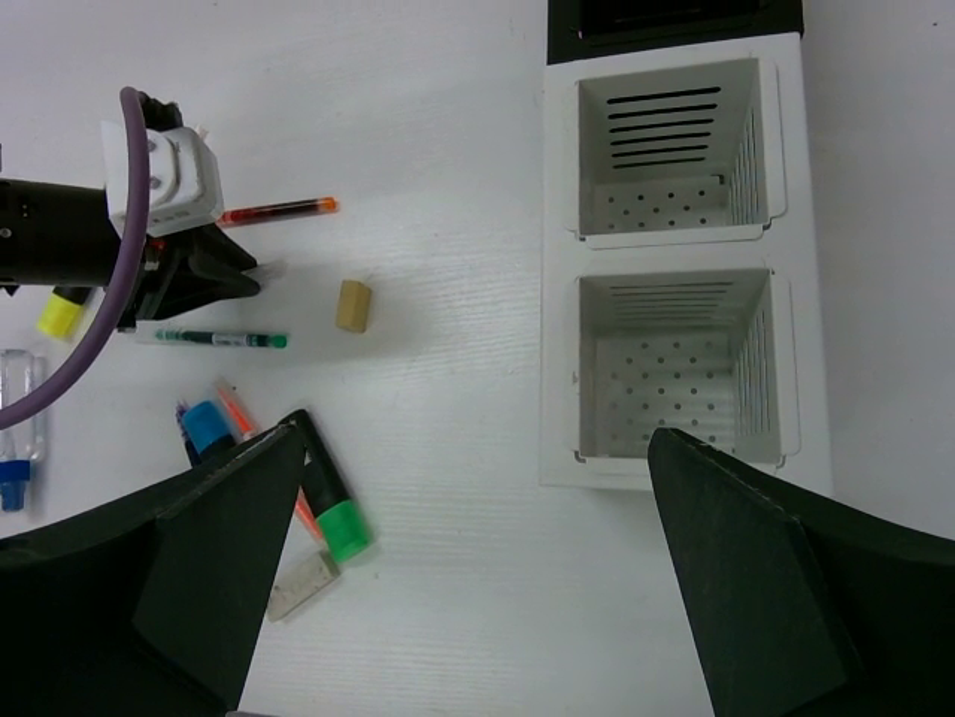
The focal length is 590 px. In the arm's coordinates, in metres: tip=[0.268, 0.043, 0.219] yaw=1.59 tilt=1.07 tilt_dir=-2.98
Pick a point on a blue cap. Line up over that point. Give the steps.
Blue cap: at (203, 421)
Where the gripper would land: (535, 450)
Gap right in the picture ≈ -0.257 m
Gap up in the picture ≈ 0.027 m
Picture right, in the arm's axes = (cos(yaw), sin(yaw)) = (cos(1.59), sin(1.59)) = (-0.019, 1.000)
Picture up, in the arm's axes = (-sin(yaw), cos(yaw)) = (-1.000, -0.019)
Move = gap right · picture right + gap up · picture up = -0.257 · (-0.019, 1.000) + 0.027 · (-1.000, -0.019) = (-0.022, -0.258) m
Target = tip + move = (0.268, 0.043) + (-0.022, -0.258) = (0.246, -0.215) m
Length of the move = √((-0.022)² + (-0.258)²) = 0.259 m
Lined up already (within 0.02 m)? 0.259 ≥ 0.02, so no
